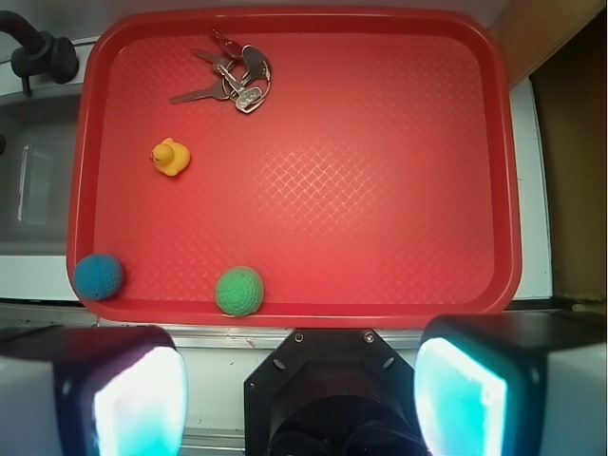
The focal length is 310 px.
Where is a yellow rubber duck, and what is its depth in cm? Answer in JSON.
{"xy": [171, 158], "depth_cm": 28.4}
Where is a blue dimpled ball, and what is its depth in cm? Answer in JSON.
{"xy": [98, 275], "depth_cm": 26.1}
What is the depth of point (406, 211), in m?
0.288
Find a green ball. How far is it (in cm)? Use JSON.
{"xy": [239, 290], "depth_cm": 25.0}
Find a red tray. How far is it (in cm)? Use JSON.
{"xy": [509, 190], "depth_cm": 27.3}
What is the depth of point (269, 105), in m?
0.301
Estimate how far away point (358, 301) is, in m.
0.282
